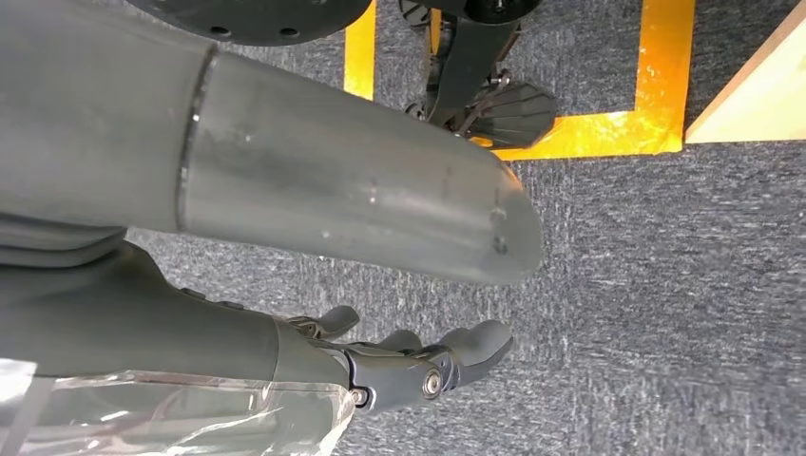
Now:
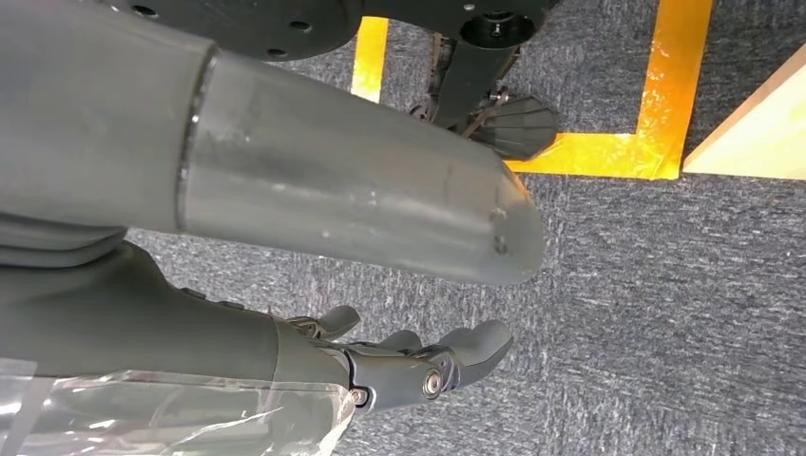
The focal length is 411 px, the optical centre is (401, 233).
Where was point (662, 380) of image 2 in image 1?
[688, 355]
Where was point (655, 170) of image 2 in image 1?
[658, 144]
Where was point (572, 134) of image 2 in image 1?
[571, 117]
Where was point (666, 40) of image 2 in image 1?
[655, 15]
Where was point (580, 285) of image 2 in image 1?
[594, 267]
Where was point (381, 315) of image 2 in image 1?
[395, 319]
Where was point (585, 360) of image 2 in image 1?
[606, 342]
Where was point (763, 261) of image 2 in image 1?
[777, 224]
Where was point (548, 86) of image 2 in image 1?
[542, 72]
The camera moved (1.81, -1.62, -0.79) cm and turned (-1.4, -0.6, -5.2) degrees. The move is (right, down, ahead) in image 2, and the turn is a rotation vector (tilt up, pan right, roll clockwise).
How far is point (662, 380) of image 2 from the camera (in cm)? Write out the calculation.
In image 1: (688, 355)
Lens distortion: small
Without the rotation = (688, 355) rotated by (1.4, 0.6, 5.2) degrees = (680, 371)
Parallax in x = 680 - 662 = 18 px
Pixels from centre = 680 - 401 = 279 px
Depth = (focal length * move right - pixels from centre * move ahead) / parallax = (411 * 1.81 - 279 * (-0.79)) / 18 = (743.91 - (-220.41)) / 18 = 964.32 / 18 = 53.6 cm
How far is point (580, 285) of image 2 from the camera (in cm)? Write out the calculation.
In image 1: (594, 267)
Lens distortion: small
Without the rotation = (594, 267) rotated by (1.4, 0.6, 5.2) degrees = (595, 275)
Parallax in x = 595 - 580 = 15 px
Pixels from centre = 595 - 401 = 194 px
Depth = (focal length * move right - pixels from centre * move ahead) / parallax = (411 * 1.81 - 194 * (-0.79)) / 15 = (743.91 - (-153.26)) / 15 = 897.17 / 15 = 59.8 cm
